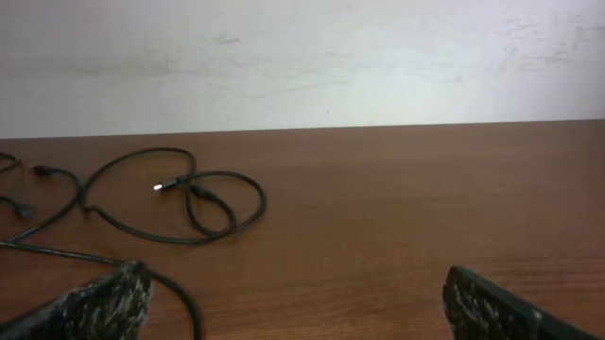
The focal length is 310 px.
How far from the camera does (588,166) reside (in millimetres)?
511

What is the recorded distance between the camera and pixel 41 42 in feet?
1.660

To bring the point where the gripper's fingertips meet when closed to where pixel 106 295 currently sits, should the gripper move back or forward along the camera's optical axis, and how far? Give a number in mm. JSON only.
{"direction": "back", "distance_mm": 23}

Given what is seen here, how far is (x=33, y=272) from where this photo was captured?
30.7cm

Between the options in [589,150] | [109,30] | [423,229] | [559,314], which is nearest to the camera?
[559,314]

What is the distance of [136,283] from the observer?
3.39 inches

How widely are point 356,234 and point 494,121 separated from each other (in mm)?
513

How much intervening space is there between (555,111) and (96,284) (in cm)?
87.8

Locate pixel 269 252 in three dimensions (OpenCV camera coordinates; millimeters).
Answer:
(-37, 89, 336)

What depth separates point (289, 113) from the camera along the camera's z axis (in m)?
0.614

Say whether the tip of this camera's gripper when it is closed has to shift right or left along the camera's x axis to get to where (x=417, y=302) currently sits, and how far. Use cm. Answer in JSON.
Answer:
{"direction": "right", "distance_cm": 10.7}

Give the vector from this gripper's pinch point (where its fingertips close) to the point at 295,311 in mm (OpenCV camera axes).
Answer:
(-6, 92, 179)

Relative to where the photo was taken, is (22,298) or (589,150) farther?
(589,150)

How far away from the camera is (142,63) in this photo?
539 mm

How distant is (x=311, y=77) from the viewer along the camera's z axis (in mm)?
583

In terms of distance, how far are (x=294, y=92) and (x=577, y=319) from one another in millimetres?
503

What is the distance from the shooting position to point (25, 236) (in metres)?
0.351

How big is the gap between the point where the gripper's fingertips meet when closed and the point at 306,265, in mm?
235

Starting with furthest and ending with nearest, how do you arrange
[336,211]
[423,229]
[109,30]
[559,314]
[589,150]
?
[589,150] > [109,30] > [336,211] > [423,229] > [559,314]

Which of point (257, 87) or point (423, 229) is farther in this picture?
point (257, 87)

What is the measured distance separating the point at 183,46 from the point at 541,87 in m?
0.724

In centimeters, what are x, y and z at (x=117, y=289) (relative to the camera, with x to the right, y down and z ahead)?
(-4.7, 3.0, 7.7)

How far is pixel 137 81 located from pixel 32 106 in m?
0.198

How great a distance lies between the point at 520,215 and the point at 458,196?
76mm

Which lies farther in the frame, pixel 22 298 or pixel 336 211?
pixel 336 211

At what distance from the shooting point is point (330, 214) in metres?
0.395

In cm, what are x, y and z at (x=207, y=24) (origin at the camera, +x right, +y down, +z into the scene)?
(-16.3, -25.0, 51.9)
